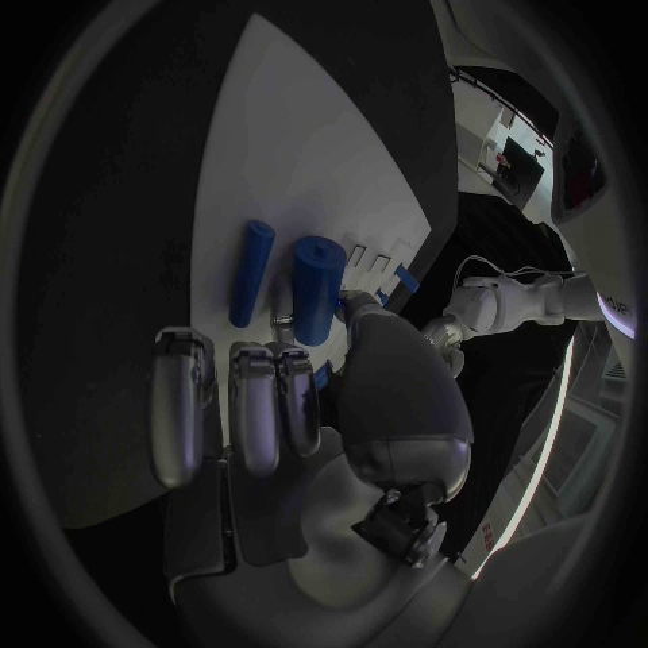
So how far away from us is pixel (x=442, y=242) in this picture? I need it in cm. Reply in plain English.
It's 47.9 cm away.

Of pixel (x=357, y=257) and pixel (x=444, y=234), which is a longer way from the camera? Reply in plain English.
Pixel (x=444, y=234) is the more distant one.

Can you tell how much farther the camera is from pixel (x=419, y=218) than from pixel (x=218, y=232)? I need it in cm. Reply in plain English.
About 15.5 cm further away.

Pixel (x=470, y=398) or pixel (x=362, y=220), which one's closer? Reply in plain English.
Pretty sure it's pixel (x=362, y=220).

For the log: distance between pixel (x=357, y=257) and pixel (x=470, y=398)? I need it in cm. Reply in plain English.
Looks like 100.1 cm.

